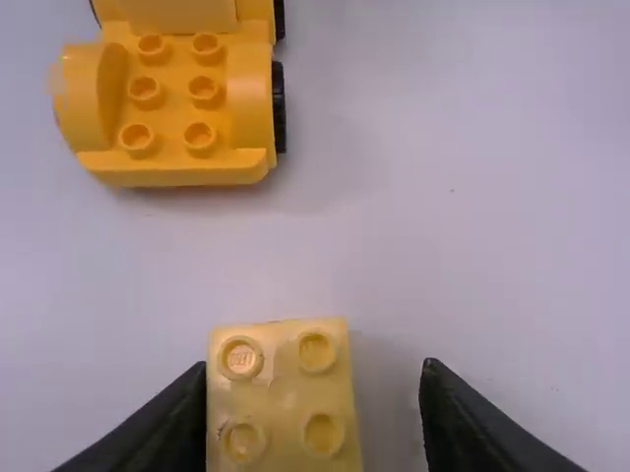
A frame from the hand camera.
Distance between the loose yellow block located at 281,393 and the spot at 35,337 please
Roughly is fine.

72 millimetres

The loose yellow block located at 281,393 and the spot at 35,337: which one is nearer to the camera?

the loose yellow block located at 281,393

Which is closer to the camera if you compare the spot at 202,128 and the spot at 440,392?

the spot at 440,392

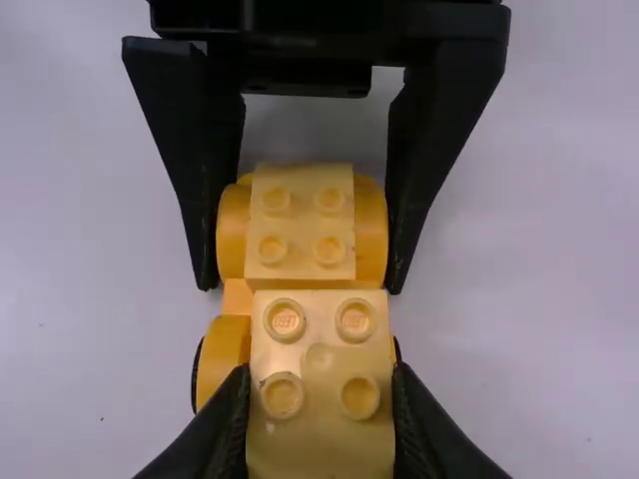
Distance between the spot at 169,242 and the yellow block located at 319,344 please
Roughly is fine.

92 millimetres

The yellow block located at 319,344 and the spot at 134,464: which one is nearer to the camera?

the yellow block located at 319,344

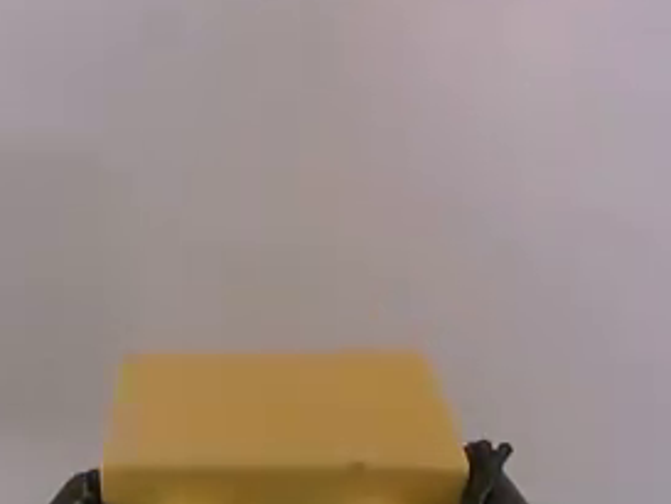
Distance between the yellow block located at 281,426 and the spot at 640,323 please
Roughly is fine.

81 millimetres

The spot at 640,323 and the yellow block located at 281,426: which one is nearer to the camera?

the yellow block located at 281,426

